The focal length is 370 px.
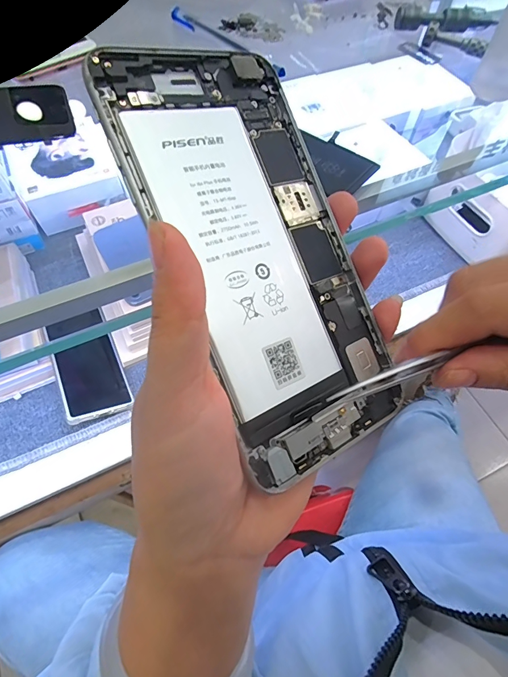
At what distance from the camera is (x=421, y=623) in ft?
0.62

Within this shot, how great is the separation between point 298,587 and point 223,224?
290 millimetres

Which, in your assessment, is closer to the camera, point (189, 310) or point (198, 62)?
point (189, 310)

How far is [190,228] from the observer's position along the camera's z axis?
0.13m

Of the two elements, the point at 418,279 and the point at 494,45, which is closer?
the point at 494,45

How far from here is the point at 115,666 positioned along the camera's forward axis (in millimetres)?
151

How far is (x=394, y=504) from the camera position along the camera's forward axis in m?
0.48

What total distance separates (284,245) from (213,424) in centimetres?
7.5

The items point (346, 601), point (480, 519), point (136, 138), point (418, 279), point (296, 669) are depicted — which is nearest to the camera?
point (136, 138)

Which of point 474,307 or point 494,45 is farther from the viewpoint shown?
point 494,45

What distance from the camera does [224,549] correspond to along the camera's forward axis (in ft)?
0.40

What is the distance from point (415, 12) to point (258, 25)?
0.473 ft

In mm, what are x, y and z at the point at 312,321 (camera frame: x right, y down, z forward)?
(23, -7, 144)

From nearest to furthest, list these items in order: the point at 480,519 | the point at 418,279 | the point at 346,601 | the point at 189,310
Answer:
the point at 189,310, the point at 346,601, the point at 480,519, the point at 418,279

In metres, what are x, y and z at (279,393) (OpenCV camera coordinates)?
(0.009, 0.020, 0.131)

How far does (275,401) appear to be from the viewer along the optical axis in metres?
0.13

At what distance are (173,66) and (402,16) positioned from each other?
0.33m

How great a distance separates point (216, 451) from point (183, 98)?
12.6cm

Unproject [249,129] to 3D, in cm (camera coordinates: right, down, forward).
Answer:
(-0.2, -8.3, 14.6)

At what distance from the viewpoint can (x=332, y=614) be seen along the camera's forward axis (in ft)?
0.64

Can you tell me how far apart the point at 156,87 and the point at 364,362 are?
0.13 metres

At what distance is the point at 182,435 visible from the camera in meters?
0.10

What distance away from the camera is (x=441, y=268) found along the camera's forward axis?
0.56 metres
